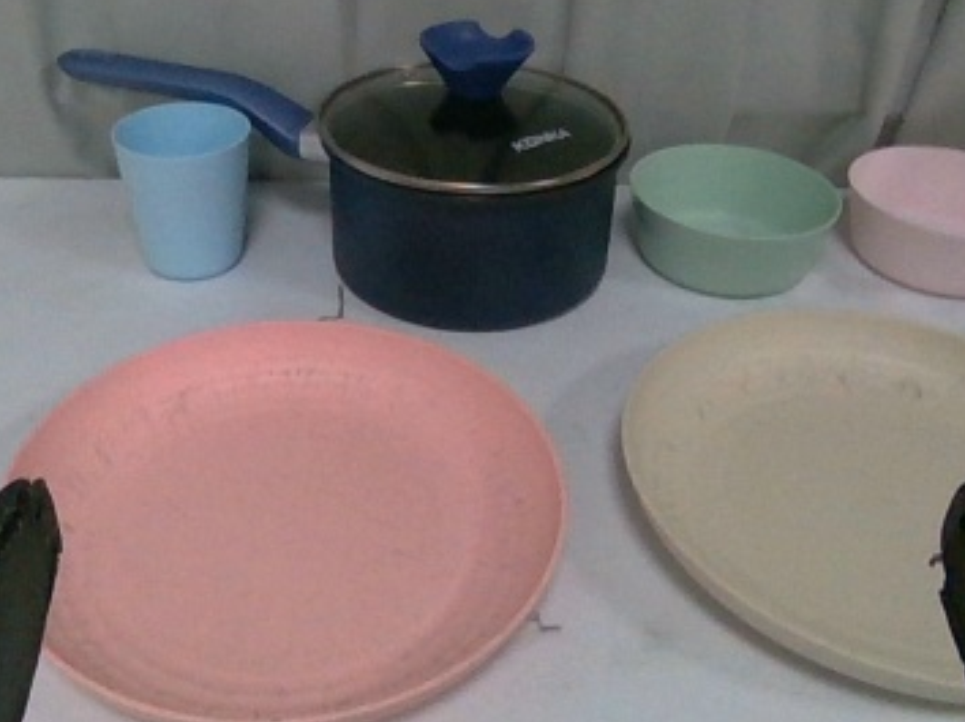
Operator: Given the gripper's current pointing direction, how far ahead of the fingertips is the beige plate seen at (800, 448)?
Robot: ~30.4 cm
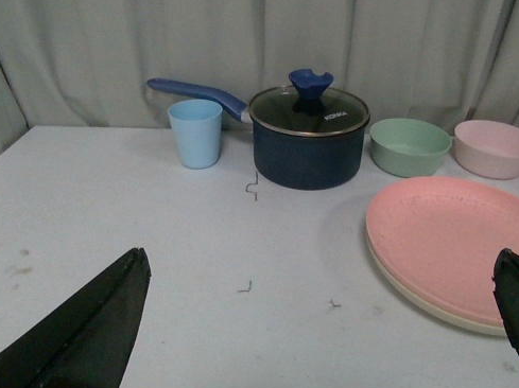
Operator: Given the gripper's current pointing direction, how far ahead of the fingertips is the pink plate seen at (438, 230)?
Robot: ~31.2 cm
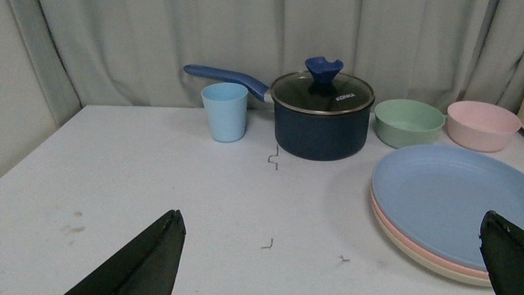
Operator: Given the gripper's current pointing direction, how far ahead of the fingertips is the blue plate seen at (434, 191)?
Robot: ~31.9 cm
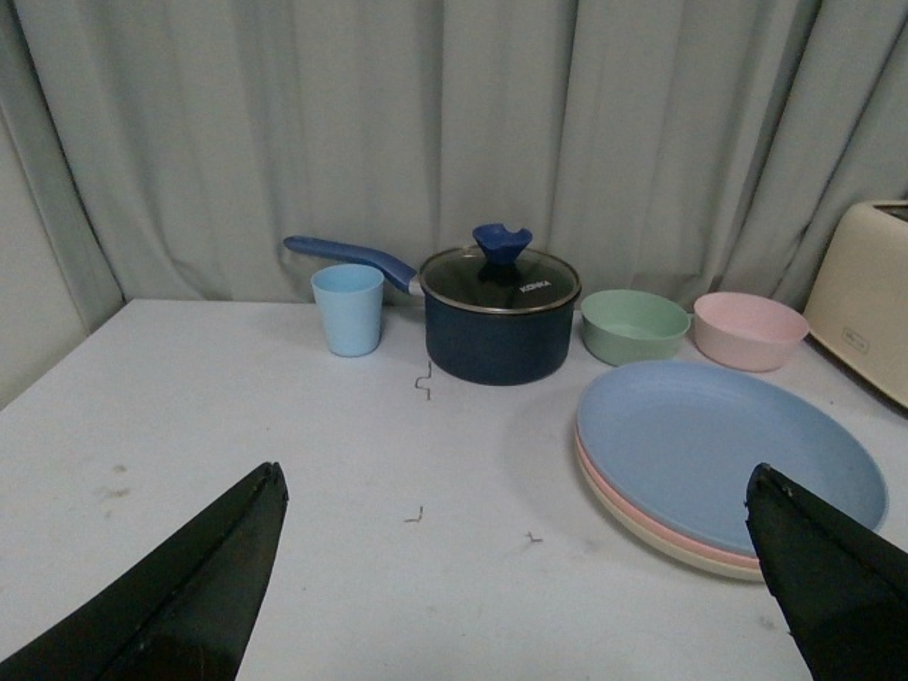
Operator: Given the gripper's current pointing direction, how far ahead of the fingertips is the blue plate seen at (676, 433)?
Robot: ~31.8 cm
